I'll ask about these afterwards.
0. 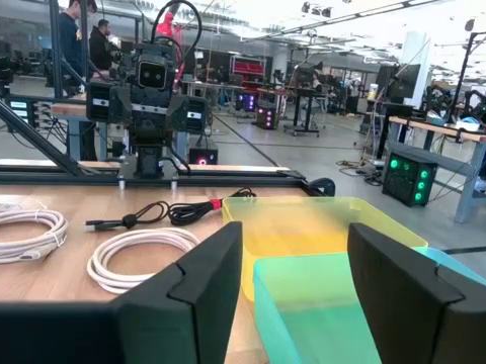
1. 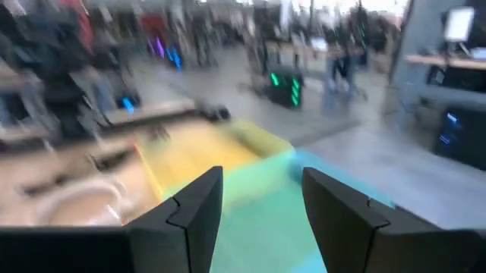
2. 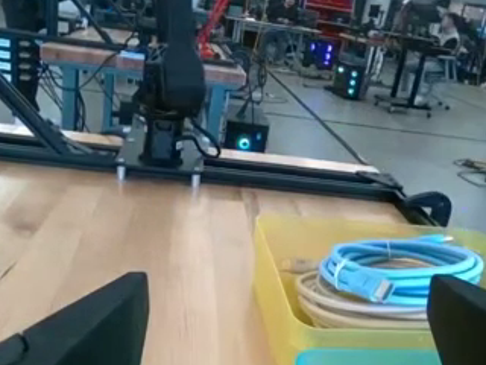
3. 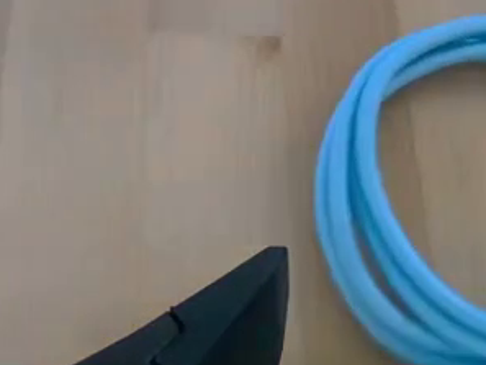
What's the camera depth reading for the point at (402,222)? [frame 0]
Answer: 2748 millimetres
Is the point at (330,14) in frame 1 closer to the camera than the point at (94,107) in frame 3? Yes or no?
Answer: no
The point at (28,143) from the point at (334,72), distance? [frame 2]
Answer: 4485 millimetres
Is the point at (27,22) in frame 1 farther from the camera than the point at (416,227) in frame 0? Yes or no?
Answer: no
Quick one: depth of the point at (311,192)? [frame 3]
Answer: 184 millimetres
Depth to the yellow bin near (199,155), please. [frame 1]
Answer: 560 millimetres
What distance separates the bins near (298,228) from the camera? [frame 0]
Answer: 565 millimetres
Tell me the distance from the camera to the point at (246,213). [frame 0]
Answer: 537 millimetres
